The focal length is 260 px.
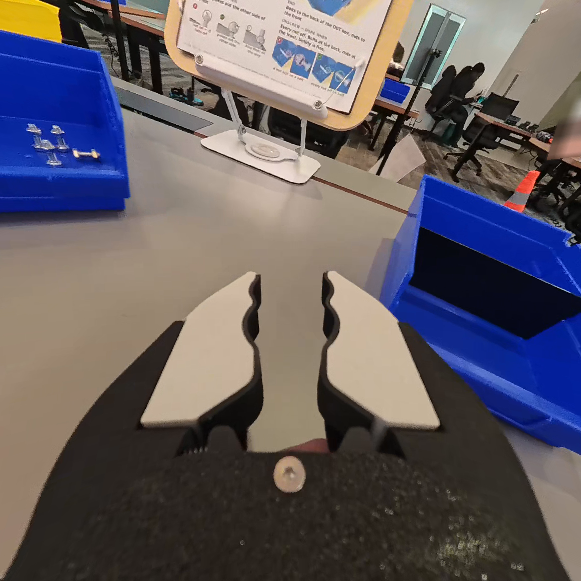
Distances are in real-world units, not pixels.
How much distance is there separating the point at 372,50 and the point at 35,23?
0.685m

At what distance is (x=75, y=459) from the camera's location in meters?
0.055

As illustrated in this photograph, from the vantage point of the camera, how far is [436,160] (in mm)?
4345

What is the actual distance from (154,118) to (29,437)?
2.057 ft

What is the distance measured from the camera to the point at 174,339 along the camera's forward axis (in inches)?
3.36

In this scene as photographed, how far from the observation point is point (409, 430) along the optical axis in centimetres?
6.0

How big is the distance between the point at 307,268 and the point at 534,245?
1.101ft

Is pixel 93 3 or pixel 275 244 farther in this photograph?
pixel 93 3

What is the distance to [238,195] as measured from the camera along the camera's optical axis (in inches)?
16.26

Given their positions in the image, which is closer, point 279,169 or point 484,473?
point 484,473

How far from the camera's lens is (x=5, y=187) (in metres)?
0.240

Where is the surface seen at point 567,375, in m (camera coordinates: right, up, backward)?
(0.273, -0.084, -0.253)

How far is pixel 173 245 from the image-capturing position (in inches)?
11.67

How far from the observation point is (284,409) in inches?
7.82

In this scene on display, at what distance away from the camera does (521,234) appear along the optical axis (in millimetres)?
376

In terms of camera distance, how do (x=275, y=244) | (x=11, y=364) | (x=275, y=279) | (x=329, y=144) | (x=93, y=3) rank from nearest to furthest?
(x=11, y=364) → (x=275, y=279) → (x=275, y=244) → (x=329, y=144) → (x=93, y=3)

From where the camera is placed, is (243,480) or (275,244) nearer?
(243,480)

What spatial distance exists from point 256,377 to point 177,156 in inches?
19.47

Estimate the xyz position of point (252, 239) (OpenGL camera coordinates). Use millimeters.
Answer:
(-49, 66, -340)

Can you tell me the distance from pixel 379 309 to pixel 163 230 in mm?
291

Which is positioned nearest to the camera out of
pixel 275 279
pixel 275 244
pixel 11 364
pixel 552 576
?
pixel 552 576

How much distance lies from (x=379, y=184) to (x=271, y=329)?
515mm

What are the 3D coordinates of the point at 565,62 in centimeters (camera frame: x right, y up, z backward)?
(508.3, 422.9, -482.8)
